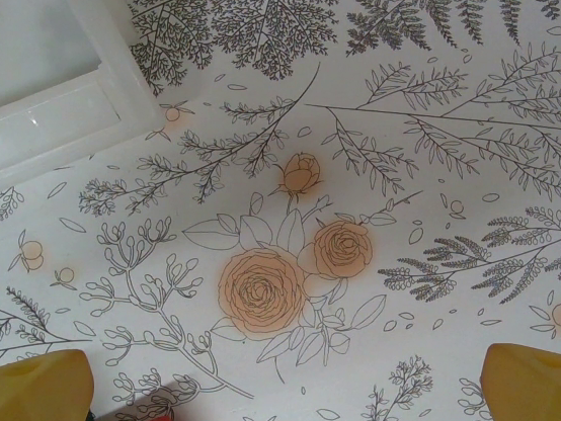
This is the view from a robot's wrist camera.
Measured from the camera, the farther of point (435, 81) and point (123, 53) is point (435, 81).
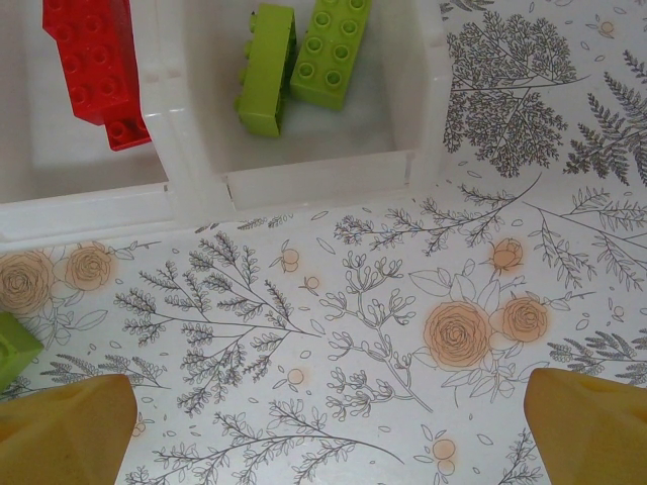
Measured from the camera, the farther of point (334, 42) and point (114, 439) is point (334, 42).
